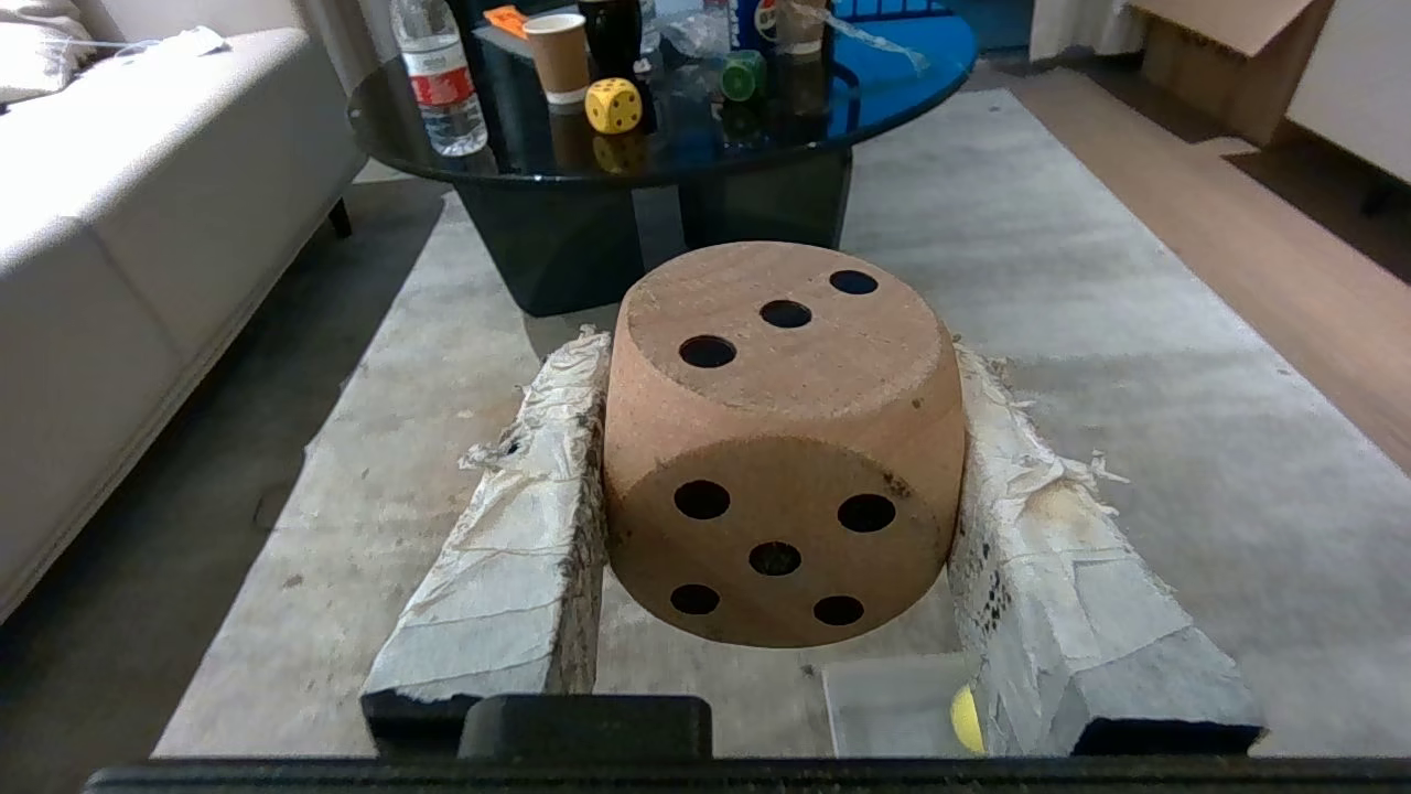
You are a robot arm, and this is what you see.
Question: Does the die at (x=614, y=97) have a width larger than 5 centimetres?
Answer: yep

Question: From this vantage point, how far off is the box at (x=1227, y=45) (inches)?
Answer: 61.7 inches

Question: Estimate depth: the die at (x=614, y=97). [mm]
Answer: 821 millimetres

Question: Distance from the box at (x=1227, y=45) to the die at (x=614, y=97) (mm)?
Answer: 1541 millimetres

